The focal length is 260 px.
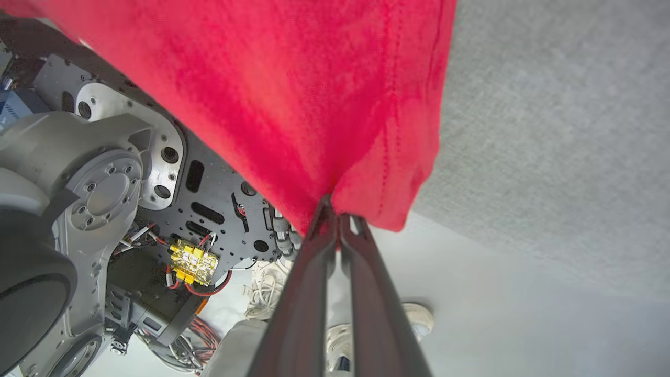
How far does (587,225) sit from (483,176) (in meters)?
0.061

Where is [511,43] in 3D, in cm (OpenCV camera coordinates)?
(6.4, -5.1, 9.1)

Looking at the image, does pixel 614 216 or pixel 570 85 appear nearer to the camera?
pixel 570 85

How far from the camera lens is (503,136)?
0.107 metres

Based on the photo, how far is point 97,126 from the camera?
0.946 ft

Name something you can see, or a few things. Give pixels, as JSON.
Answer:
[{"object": "garment", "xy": [314, 94]}]

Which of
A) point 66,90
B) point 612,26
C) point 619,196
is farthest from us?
point 66,90

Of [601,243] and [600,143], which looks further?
[601,243]

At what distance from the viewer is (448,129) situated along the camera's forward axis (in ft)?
0.365

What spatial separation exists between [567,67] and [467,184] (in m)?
0.059

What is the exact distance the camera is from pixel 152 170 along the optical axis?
30.4 centimetres

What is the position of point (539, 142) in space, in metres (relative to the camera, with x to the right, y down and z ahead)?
(0.085, -0.017, 0.105)

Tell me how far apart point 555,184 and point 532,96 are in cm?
4.5

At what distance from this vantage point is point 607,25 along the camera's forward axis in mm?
83

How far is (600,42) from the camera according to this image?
0.086m

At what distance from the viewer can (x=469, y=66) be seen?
0.096 metres

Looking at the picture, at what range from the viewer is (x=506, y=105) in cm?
10.1

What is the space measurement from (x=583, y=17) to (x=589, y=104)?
0.032 metres
